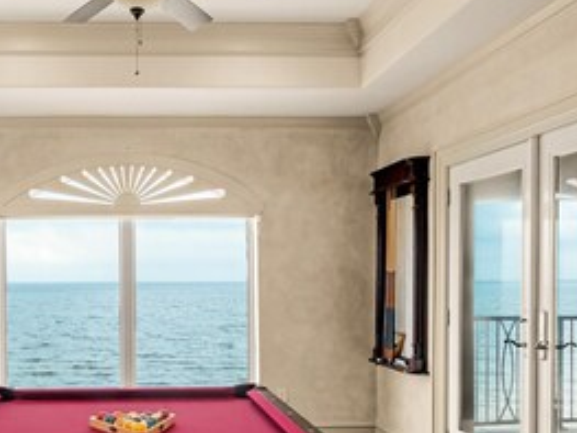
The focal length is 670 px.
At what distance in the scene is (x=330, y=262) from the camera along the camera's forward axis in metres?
5.31

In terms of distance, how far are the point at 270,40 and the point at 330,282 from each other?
1.86 meters

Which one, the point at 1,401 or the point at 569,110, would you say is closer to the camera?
the point at 1,401

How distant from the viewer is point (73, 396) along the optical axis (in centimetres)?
289

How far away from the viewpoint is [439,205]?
4551mm

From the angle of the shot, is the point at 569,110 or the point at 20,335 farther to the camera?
the point at 20,335

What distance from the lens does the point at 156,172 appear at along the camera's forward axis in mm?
5075

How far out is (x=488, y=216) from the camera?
4.14 m

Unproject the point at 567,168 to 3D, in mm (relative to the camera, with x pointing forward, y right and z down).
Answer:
(3475, 1250, -199)

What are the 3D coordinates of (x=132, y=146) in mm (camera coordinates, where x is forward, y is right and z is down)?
(5035, -1199, -528)

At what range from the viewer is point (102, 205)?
4976 mm

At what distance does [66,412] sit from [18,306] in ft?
8.81

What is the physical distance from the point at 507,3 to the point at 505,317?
5.24ft

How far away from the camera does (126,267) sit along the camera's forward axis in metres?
5.07

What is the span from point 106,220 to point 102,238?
183mm

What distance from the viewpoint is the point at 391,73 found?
4342mm

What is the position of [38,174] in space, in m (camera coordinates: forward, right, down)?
(4.84, -1.89, -0.32)

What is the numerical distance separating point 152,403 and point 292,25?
106 inches

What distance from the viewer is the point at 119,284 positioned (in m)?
5.07

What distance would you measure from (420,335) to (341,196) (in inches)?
50.6

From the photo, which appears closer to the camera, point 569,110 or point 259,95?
point 569,110

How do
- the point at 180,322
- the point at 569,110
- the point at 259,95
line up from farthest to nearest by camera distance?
the point at 180,322
the point at 259,95
the point at 569,110

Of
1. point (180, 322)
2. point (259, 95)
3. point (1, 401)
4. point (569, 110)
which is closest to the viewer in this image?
point (1, 401)
